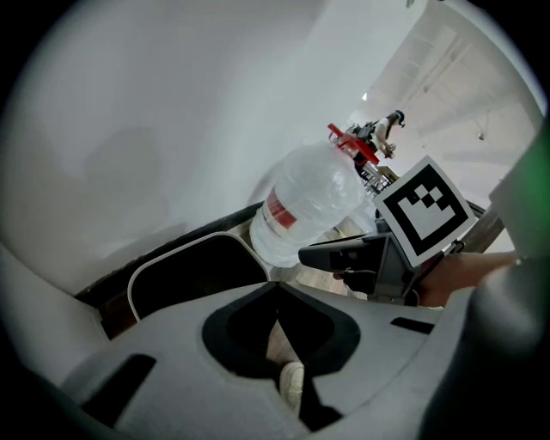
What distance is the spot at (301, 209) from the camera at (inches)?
14.3
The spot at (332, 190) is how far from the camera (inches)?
12.6
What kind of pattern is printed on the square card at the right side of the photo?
It has a blocky black-and-white pattern, like a fiducial marker, with a white border.
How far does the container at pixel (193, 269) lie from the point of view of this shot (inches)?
9.6
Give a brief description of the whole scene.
A wide-angle camera on a gripper looks toward a pale wall, with a large clear plastic bottle and a dark, light-rimmed bin near its base. To the right are a square black-and-white marker and part of a hand, and red equipment and a person can be seen in the background.
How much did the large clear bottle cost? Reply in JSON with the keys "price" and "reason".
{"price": null, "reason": "The photo doesn't show what the bottle cost."}
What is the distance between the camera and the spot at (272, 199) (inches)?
16.9
